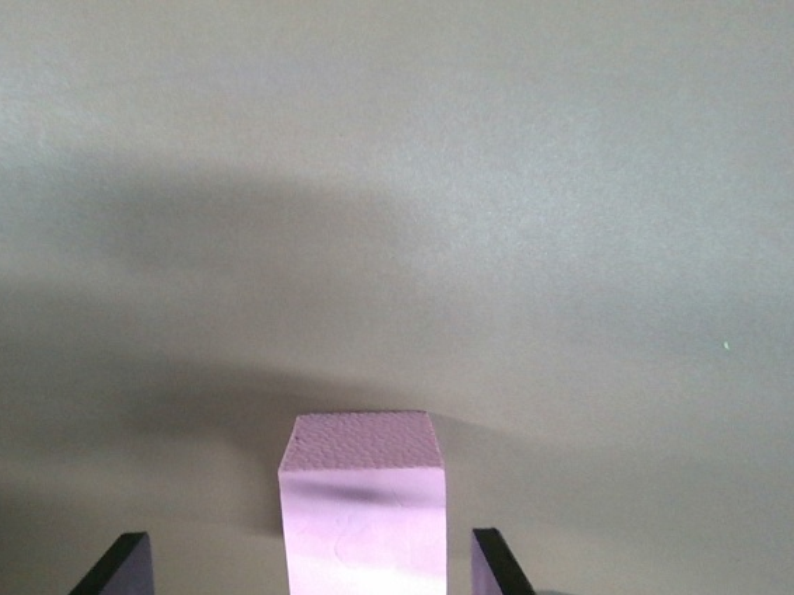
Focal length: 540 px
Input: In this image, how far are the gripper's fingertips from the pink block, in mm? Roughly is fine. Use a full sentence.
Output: The separation between the fingertips and the pink block measures 35 mm.
